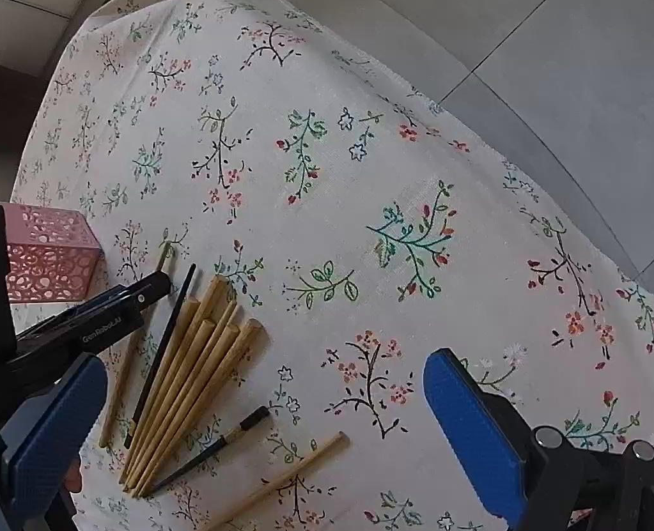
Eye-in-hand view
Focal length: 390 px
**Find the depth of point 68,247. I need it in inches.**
Estimated at 11.3 inches.

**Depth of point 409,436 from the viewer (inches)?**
It's roughly 7.2 inches from the lens.

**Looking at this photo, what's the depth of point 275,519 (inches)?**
Depth: 8.7 inches.

